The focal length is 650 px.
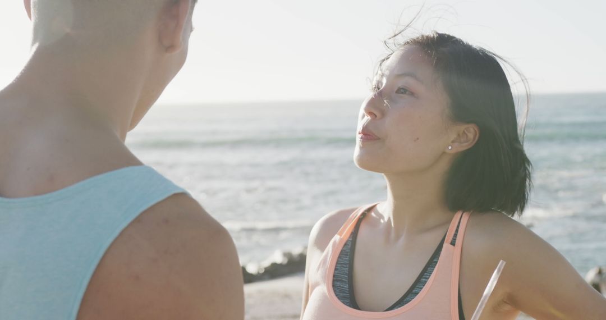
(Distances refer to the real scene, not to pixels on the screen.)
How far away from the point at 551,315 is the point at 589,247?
8.94m

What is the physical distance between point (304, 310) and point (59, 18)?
5.90 feet

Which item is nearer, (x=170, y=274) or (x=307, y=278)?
(x=170, y=274)

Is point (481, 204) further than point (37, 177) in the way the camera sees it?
Yes

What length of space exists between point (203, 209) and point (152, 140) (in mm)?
40488

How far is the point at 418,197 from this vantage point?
279cm

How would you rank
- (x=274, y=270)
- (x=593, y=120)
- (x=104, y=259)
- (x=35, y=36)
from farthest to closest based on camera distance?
(x=593, y=120) > (x=274, y=270) > (x=35, y=36) > (x=104, y=259)

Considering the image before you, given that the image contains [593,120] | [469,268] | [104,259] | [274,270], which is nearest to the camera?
[104,259]

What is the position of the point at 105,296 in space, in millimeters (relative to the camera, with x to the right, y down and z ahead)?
(-347, 239, 1141)

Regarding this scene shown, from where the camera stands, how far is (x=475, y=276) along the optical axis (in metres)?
2.42

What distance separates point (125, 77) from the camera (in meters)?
1.36

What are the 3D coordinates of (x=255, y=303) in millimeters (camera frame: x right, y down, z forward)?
(-542, 1621, 7355)

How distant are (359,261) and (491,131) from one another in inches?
30.9

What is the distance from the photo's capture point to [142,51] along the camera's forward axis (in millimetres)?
1373

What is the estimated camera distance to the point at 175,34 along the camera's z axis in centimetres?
141

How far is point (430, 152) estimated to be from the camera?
2.77m

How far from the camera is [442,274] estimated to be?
245 centimetres

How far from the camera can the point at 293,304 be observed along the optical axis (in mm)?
7246

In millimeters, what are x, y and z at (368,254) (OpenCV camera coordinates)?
(280, 402, 2768)

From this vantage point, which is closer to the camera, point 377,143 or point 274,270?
point 377,143

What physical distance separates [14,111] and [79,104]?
0.13m

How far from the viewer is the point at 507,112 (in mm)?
2771

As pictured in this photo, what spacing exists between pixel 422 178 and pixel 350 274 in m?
0.52
